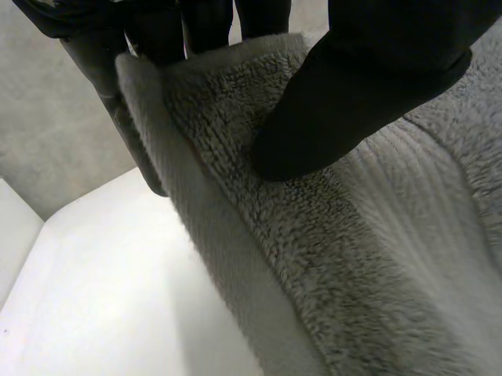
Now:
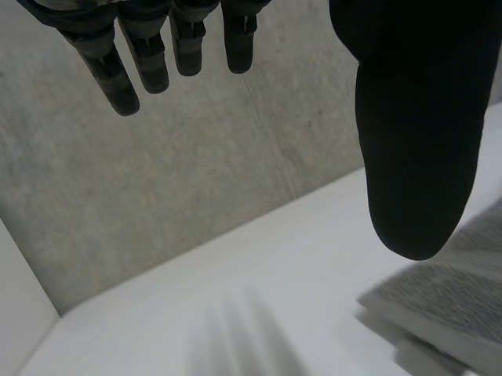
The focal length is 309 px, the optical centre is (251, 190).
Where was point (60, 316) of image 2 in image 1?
[44, 220]
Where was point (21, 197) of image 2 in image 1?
out of view
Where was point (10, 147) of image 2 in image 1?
out of view
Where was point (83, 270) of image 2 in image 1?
[59, 173]
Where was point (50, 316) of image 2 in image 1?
[34, 220]
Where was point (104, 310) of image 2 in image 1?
[94, 211]
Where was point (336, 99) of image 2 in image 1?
out of view
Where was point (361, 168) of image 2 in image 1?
hidden
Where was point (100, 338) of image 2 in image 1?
[99, 236]
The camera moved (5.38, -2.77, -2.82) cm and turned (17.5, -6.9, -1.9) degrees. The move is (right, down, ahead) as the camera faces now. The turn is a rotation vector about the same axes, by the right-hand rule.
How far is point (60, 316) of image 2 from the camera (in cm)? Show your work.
Match in image 1: (44, 220)
Lens distortion: small
With the camera's turn undone = (44, 220) rotated by (-17.5, 6.9, 1.9) degrees = (79, 309)
Shift in x = 79 − 60 = 19 px
Pixels from centre = 79 − 251 = -172 px
Depth = (focal length × move right − pixels from centre × move ahead) / shift = (309 × 5.38 − (-172) × (-2.82)) / 19 = (1662.42 − 485.04) / 19 = 1177.38 / 19 = 62.0 cm
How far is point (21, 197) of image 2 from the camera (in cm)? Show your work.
Match in image 1: out of view, so can't triangulate
Depth by eye ≈ 60.1 cm
